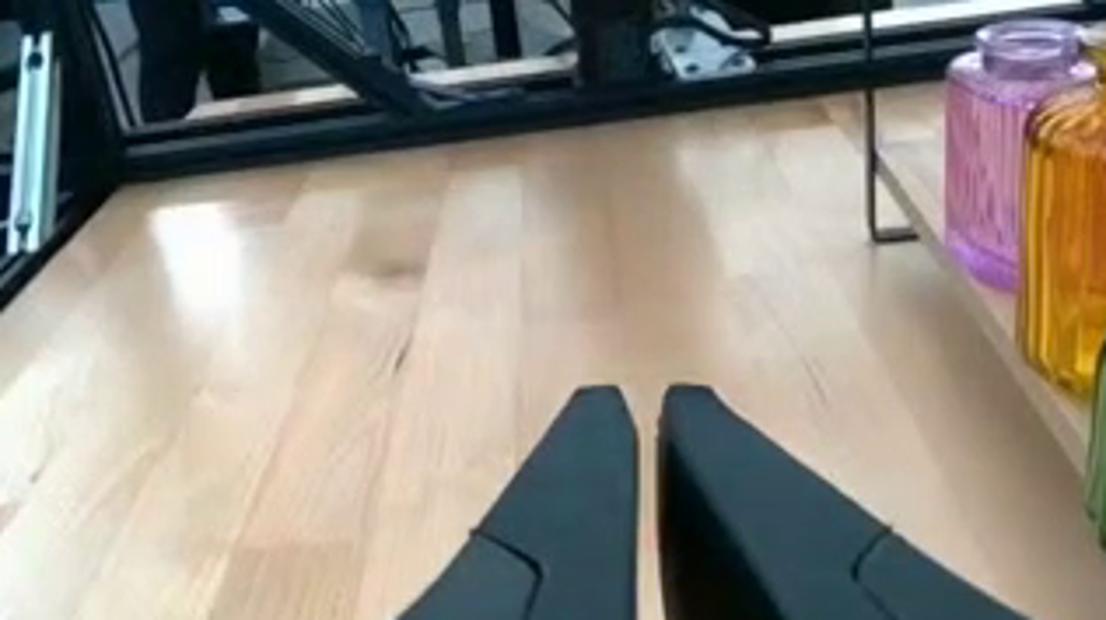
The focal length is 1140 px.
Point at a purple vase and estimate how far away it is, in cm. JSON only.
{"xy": [1023, 64], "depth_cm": 35.5}
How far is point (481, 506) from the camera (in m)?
0.383
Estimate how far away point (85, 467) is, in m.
0.441
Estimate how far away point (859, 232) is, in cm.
53.8
